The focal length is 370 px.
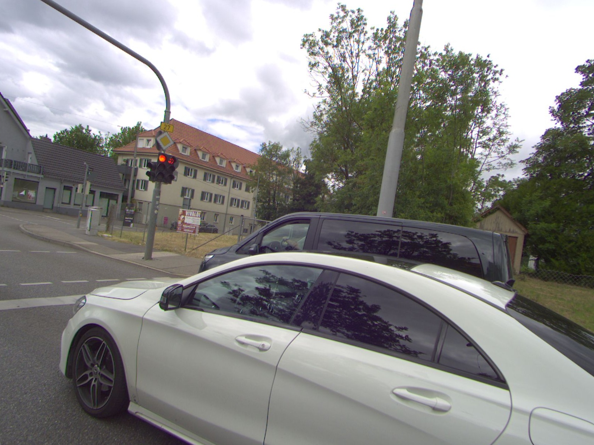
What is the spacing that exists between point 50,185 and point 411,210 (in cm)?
3930

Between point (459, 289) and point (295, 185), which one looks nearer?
point (459, 289)

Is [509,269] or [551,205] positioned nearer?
[509,269]

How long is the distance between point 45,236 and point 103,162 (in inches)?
1359

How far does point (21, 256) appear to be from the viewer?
366 inches

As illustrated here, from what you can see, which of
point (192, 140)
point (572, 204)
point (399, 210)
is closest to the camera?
point (399, 210)

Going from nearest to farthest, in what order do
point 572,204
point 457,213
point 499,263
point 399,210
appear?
1. point 499,263
2. point 399,210
3. point 457,213
4. point 572,204

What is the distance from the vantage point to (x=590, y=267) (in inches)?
758

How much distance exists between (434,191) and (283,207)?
1297 inches

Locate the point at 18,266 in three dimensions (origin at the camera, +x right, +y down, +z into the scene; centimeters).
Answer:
(-605, 93, 791)

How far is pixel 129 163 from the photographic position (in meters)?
51.8

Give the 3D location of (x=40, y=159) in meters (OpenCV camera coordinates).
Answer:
(-26.34, -6.22, 37.69)

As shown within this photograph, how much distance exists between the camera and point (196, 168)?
176ft

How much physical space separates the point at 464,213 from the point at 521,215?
10597mm

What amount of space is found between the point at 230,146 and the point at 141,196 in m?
20.3

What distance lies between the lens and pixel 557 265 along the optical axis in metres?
19.9

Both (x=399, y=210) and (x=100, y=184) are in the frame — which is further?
(x=100, y=184)

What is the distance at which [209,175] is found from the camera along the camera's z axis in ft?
185

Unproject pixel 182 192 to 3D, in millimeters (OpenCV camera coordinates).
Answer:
(-16166, -4036, 51973)

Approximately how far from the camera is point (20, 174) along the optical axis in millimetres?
34858

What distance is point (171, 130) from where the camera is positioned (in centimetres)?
1141

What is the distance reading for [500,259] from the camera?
398 centimetres

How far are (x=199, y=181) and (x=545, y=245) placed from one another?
45.0 meters
